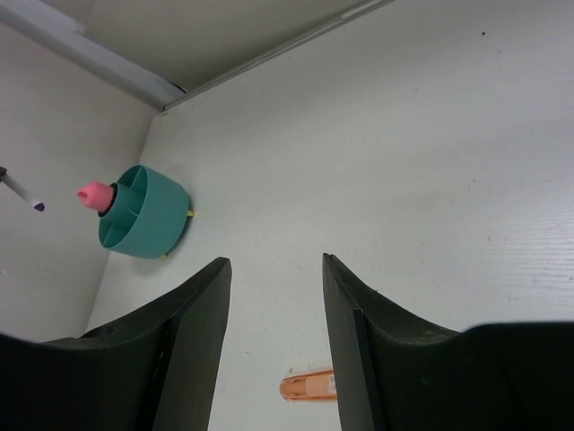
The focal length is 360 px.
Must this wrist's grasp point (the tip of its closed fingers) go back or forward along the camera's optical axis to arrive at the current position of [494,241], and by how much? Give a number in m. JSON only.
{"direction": "forward", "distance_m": 0.153}

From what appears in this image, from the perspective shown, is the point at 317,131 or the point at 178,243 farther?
the point at 178,243

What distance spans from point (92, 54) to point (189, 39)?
0.863 ft

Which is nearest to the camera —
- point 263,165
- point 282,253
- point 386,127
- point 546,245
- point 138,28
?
point 546,245

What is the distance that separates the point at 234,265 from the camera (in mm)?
496

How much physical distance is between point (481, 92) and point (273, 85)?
33.7cm

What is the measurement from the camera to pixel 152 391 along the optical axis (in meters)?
0.066

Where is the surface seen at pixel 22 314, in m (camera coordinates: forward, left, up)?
(0.653, 0.495, -0.180)

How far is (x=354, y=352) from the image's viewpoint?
0.081 metres

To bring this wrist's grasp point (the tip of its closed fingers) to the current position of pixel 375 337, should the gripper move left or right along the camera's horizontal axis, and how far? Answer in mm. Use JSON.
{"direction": "right", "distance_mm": 22}

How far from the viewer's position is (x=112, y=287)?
70.0 centimetres

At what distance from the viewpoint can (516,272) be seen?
284mm

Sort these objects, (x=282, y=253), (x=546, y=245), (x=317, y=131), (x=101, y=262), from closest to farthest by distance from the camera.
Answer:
1. (x=546, y=245)
2. (x=282, y=253)
3. (x=317, y=131)
4. (x=101, y=262)

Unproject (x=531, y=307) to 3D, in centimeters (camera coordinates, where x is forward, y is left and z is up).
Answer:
(27.0, -18.7, -6.9)

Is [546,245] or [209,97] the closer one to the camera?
[546,245]

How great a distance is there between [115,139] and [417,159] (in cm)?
70.5

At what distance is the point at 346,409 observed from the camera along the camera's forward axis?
0.096 m

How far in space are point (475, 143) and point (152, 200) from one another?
43.4cm

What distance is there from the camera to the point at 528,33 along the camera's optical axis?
1.133 feet

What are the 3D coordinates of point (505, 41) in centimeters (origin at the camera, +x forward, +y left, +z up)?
(35.8, -22.1, 18.0)

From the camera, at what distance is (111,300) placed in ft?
2.250

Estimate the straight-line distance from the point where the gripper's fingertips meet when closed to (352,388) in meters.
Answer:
0.070

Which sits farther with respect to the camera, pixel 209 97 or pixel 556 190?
pixel 209 97

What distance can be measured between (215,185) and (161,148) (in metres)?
0.258

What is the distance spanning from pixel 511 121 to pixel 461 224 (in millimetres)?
107

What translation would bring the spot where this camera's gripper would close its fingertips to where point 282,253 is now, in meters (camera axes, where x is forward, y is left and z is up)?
(0.300, 0.003, -0.026)

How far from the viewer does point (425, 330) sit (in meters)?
0.071
